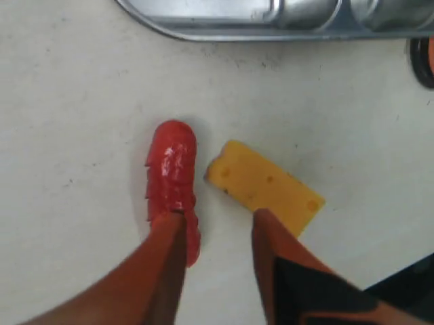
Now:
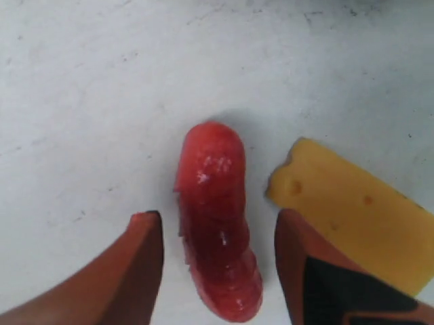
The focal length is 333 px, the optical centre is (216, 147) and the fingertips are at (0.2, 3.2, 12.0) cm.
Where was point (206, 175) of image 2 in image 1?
[171, 155]
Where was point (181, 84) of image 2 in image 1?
[154, 95]
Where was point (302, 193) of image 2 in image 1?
[229, 176]
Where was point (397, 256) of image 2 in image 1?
[288, 211]
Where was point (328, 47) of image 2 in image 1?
[249, 83]
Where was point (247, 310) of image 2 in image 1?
[190, 256]
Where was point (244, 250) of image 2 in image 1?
[191, 210]
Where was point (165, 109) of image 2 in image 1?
[142, 110]
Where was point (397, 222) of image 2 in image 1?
[286, 191]
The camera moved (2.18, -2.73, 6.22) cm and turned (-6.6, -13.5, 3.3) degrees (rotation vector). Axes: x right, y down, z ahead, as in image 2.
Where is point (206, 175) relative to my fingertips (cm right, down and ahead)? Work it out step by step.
In image 1: (171, 155)
Lens distortion: small
With the camera's turn undone = (171, 155) rotated by (6.6, 13.5, -3.3) degrees = (249, 117)
Disparity in y = 117 - 175 = -58 px
Pixels from centre = 117 - 147 = -30 px
Depth = (focal length × move down - pixels from centre × move ahead) / disparity = (333 × (-2.73) - (-30) × 6.22) / (-58) = (-909.09 - (-186.6)) / (-58) = -722.49 / (-58) = 12.5 cm
Right of the camera = (x - centre x) × depth / focal length = (206 - 216) × 12.5 / 333 = -0.4 cm
Down from the camera = (y - centre y) × depth / focal length = (175 - 147) × 12.5 / 333 = 1.1 cm
Offset = (right, down, depth) - fingertips = (-0.4, 1.1, 12.5) - (0.2, 3.2, 12.0) = (-0.6, -2.1, 0.5) cm
Would closing now pinch that exact spot? no
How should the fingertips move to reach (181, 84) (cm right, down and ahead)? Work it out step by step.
In image 1: (154, 95)
Lens distortion: small
With the camera's turn undone = (154, 95) rotated by (6.6, 13.5, -3.3) degrees = (229, 57)
Disparity in x = 229 - 181 = 48 px
Pixels from centre = 229 - 216 = 13 px
Depth = (focal length × move right - pixels from centre × move ahead) / disparity = (333 × 2.18 - 13 × 6.22) / 48 = (725.94 - 80.86) / 48 = 645.08 / 48 = 13.4 cm
Right of the camera = (x - centre x) × depth / focal length = (181 - 216) × 13.4 / 333 = -1.4 cm
Down from the camera = (y - centre y) × depth / focal length = (84 - 147) × 13.4 / 333 = -2.5 cm
Offset = (right, down, depth) - fingertips = (-1.4, -2.5, 13.4) - (0.2, 3.2, 12.0) = (-1.6, -5.7, 1.4) cm
Would closing now pinch that exact spot? no
